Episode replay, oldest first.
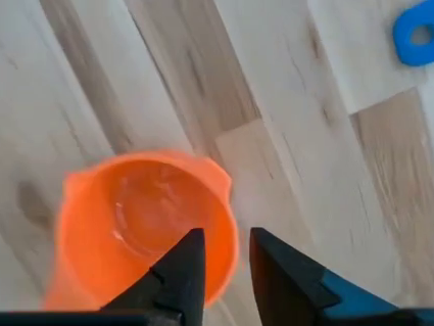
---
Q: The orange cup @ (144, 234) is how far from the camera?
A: 20.2 cm
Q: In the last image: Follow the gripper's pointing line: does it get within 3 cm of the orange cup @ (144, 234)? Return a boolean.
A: False
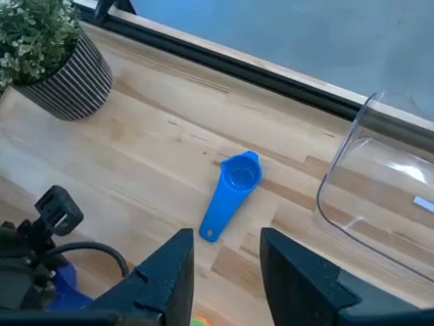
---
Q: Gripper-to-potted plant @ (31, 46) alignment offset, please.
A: Left by 20.2 cm, up by 7.2 cm
